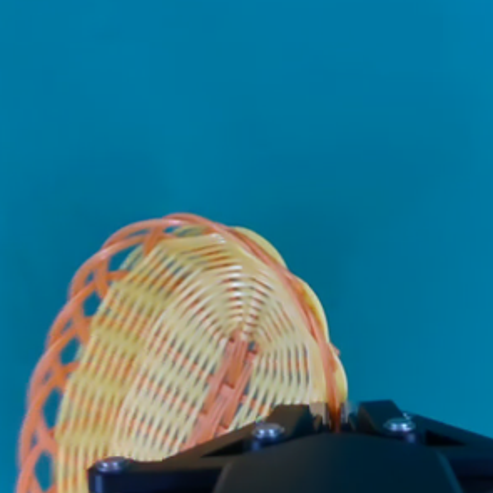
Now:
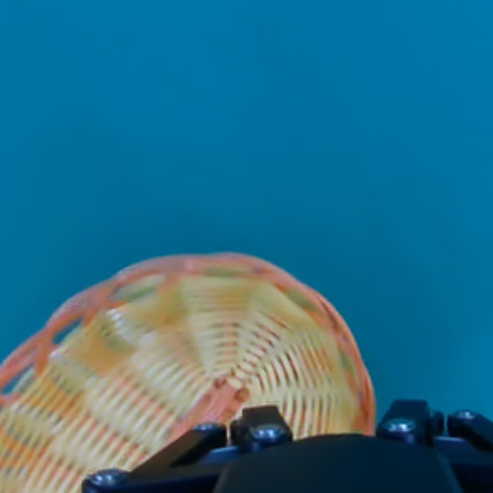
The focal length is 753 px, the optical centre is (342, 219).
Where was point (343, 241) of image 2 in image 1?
[426, 196]
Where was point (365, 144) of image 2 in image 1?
[461, 117]
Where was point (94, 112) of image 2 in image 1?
[229, 45]
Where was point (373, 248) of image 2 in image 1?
[450, 205]
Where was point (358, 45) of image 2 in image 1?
[474, 29]
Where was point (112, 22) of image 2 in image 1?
out of view
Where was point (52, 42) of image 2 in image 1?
out of view
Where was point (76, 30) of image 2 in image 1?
out of view
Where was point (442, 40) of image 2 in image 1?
out of view
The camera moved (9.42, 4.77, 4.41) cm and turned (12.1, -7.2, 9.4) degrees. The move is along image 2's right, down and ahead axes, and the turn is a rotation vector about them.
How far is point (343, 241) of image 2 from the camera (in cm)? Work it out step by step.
Same point in image 1: (426, 196)
Lens distortion: small
Without the rotation = (426, 196) rotated by (-12.1, 7.2, -9.4) degrees = (534, 335)
Parallax in x = 534 − 343 = 191 px
Pixels from centre = 534 − 342 = 192 px
Depth = (focal length × move right − pixels from centre × move ahead) / parallax = (753 × 9.42 − 192 × 4.41) / 191 = (7093.26 − 846.72) / 191 = 6246.54 / 191 = 32.7 cm
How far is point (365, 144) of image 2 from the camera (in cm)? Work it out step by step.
Same point in image 1: (461, 117)
Lens distortion: small
Without the rotation = (461, 117) rotated by (-12.1, 7.2, -9.4) degrees = (553, 249)
Parallax in x = 553 − 365 = 188 px
Pixels from centre = 553 − 342 = 211 px
Depth = (focal length × move right − pixels from centre × move ahead) / parallax = (753 × 9.42 − 211 × 4.41) / 188 = (7093.26 − 930.51) / 188 = 6162.75 / 188 = 32.8 cm
